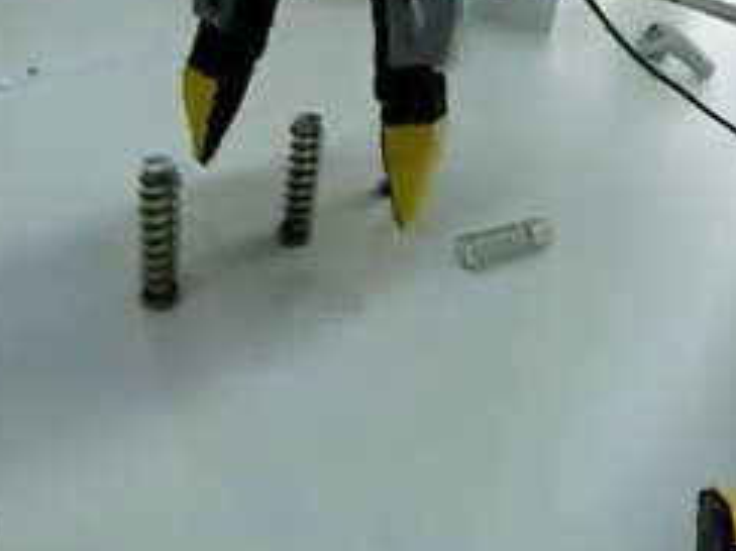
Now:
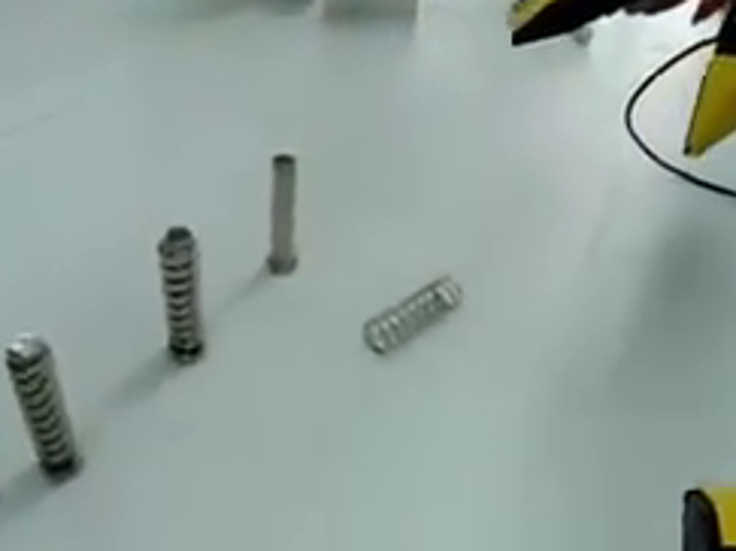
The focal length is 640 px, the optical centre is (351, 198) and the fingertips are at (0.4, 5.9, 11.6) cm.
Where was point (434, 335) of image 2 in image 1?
[522, 266]
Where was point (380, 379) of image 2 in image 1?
[467, 293]
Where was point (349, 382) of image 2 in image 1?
[438, 287]
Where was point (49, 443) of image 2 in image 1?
[155, 271]
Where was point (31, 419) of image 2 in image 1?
[146, 240]
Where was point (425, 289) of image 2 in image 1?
[520, 223]
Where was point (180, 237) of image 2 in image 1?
[312, 121]
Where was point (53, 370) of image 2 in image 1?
[178, 204]
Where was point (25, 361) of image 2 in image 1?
[159, 180]
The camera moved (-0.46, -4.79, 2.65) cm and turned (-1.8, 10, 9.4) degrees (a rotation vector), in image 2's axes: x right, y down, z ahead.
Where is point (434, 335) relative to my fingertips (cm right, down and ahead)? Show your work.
Match in image 1: (522, 266)
Lens distortion: small
Corrected for the turn = (522, 266) rotated by (1.8, -10, -9.4) degrees = (414, 225)
Parallax in y = 225 - 335 = -110 px
Pixels from centre = 225 - 198 = 27 px
Depth = (focal length * move down - pixels from centre * move ahead) / parallax = (640 * (-4.79) - 27 * 2.65) / (-110) = (-3065.6 - 71.55) / (-110) = -3137.15 / (-110) = 28.5 cm
Right of the camera ~ 3.8 cm
Down from the camera ~ 6.3 cm
Offset = (right, down, depth) - fingertips = (3.8, 6.3, 28.5) - (0.4, 5.9, 11.6) = (3.4, 0.4, 16.9) cm
Between the fingers? no
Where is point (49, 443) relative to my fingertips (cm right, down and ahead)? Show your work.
Match in image 1: (155, 271)
Lens distortion: too large to triangulate
Depth ~ 18.4 cm
Right of the camera ~ -10.0 cm
Down from the camera ~ 8.1 cm
Offset = (right, down, depth) - fingertips = (-10.0, 8.1, 18.4) - (0.4, 5.9, 11.6) = (-10.4, 2.2, 6.8) cm
Between the fingers? no
